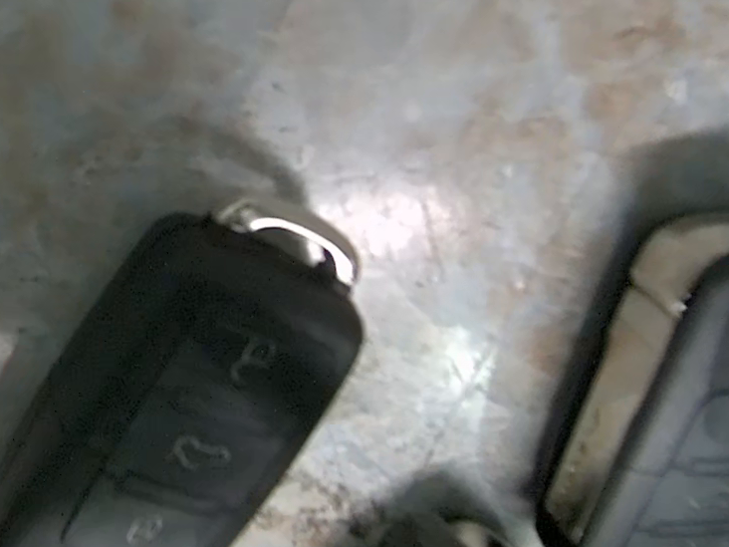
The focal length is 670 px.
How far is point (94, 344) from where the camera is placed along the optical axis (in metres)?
0.08

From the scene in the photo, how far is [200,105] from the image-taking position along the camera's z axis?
8.1 cm

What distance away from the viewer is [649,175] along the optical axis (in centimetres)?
11.8

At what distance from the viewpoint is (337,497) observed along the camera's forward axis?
12.9 cm

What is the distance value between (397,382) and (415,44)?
5.3cm

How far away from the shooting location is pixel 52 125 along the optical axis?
0.07 meters

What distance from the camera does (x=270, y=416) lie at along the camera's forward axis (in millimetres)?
90

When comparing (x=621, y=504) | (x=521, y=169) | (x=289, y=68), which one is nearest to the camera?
(x=289, y=68)

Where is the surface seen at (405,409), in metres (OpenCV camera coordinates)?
(0.005, 0.020, 0.124)

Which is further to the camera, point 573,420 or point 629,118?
point 573,420

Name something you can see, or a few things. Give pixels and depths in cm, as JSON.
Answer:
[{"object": "black car key", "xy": [162, 433], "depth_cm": 8.5}]

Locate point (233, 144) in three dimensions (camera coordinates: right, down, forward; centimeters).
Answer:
(-1.6, -1.5, 8.6)

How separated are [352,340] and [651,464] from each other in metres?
0.06

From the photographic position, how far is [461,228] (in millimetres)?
109

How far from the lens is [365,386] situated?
11.8 centimetres

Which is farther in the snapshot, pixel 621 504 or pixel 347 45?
pixel 621 504

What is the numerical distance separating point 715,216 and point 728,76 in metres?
0.02

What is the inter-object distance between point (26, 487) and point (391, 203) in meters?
0.06
